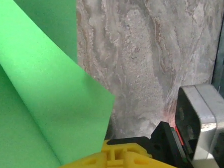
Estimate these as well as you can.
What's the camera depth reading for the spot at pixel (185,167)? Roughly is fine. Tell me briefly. From where the picture was taken, the spot at pixel (185,167) is about 6 inches away.
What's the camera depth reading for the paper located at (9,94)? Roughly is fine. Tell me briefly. From where the picture was taken, the paper located at (9,94) is about 4 inches away.
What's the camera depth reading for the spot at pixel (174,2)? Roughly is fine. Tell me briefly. From where the picture was taken, the spot at pixel (174,2) is about 9 inches away.
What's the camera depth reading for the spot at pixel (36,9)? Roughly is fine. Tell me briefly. From where the picture was taken, the spot at pixel (36,9) is about 4 inches away.
